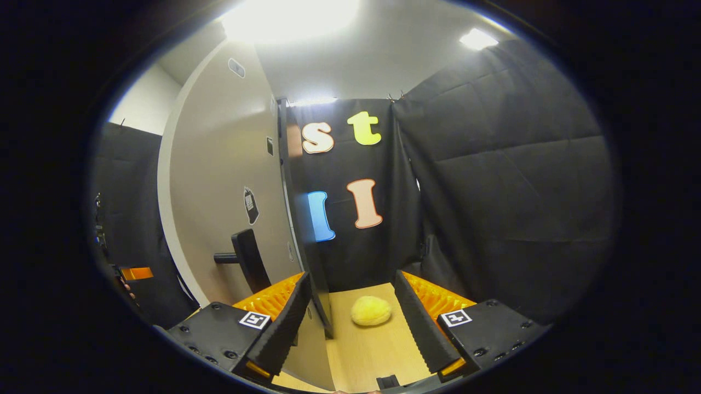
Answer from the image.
(1) how far between pixel (348,114) and pixel (367,180)
I need it in inches.
Solution: ~20.9 in
(2) Which is closer: pixel (312,265), pixel (348,114)?
Solution: pixel (312,265)
(3) Which lies at the greater depth: pixel (367,180) or pixel (488,184)?
Solution: pixel (367,180)
(4) How far is pixel (449,268) from pixel (312,265) (inches)?
Solution: ~30.1 in
(5) Can you tell me which is farther away, pixel (421,206) or pixel (456,195)?
Solution: pixel (421,206)
(6) How far is pixel (456,195) to pixel (421,206) (inches)?
Solution: ~12.6 in
